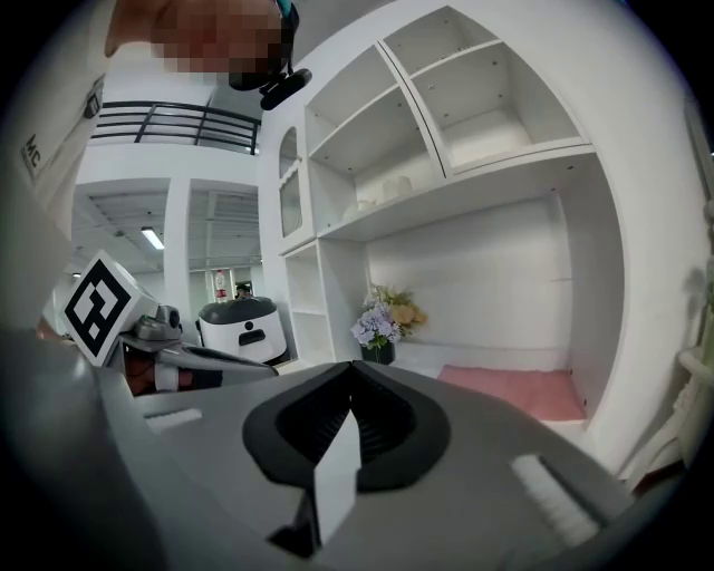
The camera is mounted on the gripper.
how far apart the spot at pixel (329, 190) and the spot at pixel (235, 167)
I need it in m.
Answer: 1.804
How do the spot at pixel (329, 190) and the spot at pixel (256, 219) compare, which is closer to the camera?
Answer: spot at pixel (329, 190)
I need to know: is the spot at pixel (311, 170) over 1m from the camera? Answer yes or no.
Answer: no
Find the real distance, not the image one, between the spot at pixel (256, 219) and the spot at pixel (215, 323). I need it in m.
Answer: 2.661
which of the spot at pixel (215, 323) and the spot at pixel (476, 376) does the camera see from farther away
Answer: spot at pixel (215, 323)
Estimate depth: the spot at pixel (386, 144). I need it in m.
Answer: 0.503
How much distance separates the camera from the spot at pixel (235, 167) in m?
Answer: 1.448
